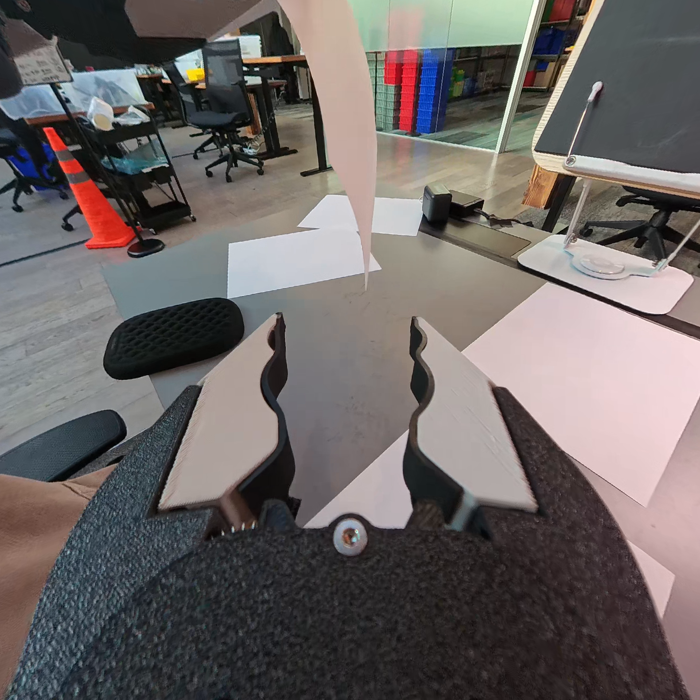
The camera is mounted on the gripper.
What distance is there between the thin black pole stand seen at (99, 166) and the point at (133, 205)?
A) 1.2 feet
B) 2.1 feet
B
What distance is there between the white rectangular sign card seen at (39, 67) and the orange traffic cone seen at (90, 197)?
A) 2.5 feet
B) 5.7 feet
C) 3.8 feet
A
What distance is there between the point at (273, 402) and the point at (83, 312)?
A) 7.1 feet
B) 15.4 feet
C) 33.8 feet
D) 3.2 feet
A
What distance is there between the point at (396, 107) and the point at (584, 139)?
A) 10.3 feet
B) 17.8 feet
B
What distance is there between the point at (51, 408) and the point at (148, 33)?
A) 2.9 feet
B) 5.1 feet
B
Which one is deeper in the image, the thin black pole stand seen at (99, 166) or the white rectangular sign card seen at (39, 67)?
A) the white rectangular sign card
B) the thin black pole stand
B
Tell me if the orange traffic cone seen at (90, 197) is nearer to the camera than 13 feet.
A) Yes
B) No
A
